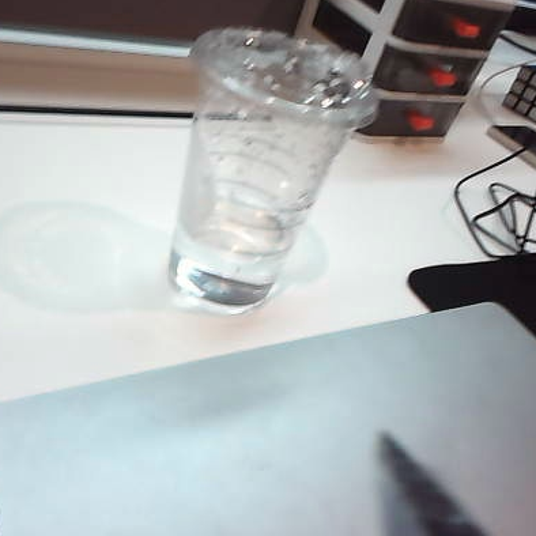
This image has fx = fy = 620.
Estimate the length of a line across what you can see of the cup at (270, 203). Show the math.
Physical size ~ 15.3 cm
Endpoints: (260, 303), (288, 36)
Size in the image = sqrt((288 - 260)**2 + (303 - 36)**2) = 268 px
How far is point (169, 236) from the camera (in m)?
0.410
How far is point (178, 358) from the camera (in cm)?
32.5
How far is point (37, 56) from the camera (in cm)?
58.1
